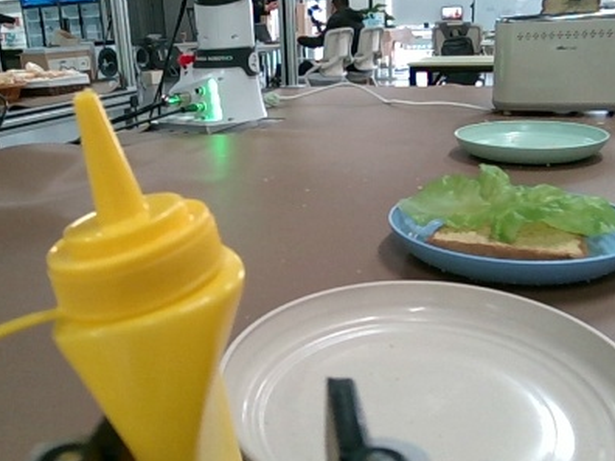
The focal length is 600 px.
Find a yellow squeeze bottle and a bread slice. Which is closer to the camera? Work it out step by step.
Yellow squeeze bottle: at (146, 280), depth ≈ 11.6 cm
Bread slice: at (539, 242), depth ≈ 44.7 cm
Depths: 11.6 < 44.7
Closer: yellow squeeze bottle
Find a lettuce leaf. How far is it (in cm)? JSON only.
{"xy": [463, 202], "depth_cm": 50.7}
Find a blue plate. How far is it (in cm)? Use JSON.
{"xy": [612, 250], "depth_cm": 43.5}
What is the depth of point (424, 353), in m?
0.337
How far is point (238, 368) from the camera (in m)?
0.312
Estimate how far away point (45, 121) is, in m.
1.860
